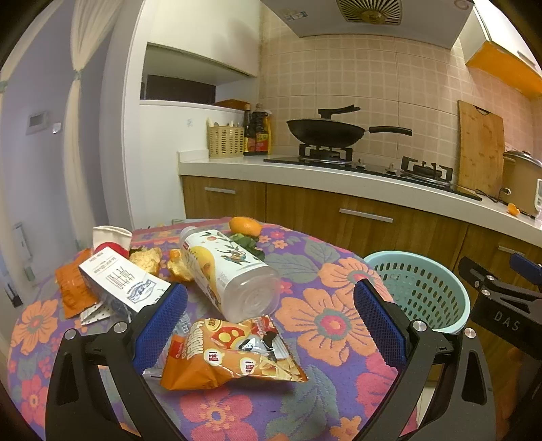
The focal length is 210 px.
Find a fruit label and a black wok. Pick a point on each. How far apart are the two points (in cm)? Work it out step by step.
Fruit label: at (215, 259), depth: about 20.5 cm
Black wok: at (322, 132), depth: about 67.2 cm
Difference across the image: about 43.3 cm
Depth difference = 67.2 - 20.5 = 46.7 cm
Distance = sqrt(difference across the image^2 + depth difference^2) = sqrt(43.3^2 + 46.7^2) = 63.7 cm
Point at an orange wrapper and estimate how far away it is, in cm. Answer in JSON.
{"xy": [219, 351], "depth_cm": 12.1}
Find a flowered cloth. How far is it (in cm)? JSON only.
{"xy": [317, 319], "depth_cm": 20.8}
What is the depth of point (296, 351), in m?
0.169
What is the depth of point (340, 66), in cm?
81.5
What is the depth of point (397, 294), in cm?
45.9
